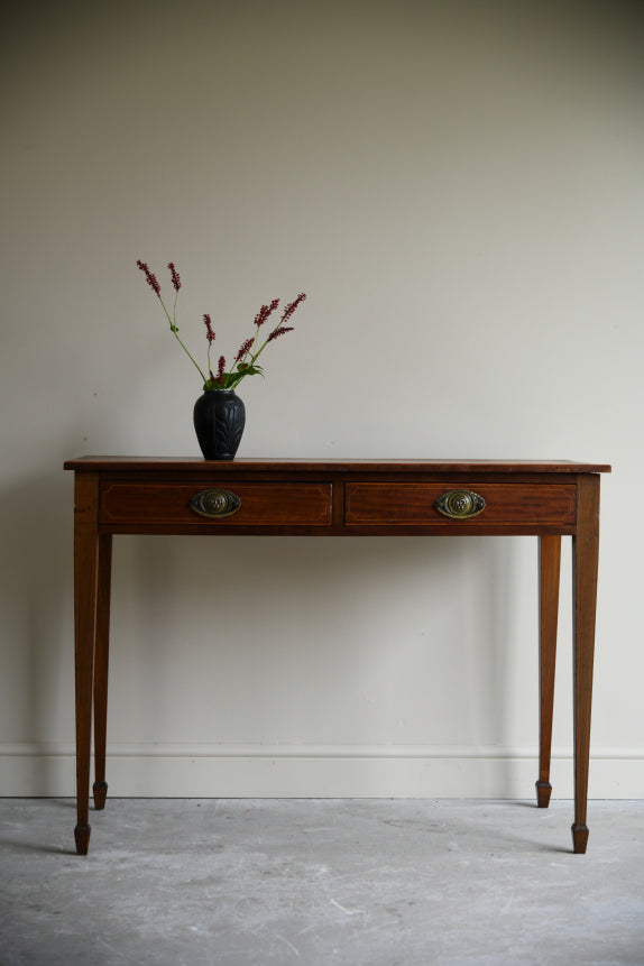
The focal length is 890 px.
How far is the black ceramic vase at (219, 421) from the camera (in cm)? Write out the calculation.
Edge pixels: (219, 390), (219, 461)
True size ≈ 17.7 cm
Size in pixels = 461 - 390 = 71 px
Depth = focal length · true size / size in pixels = 890 · 17.7 / 71 = 221.9 cm
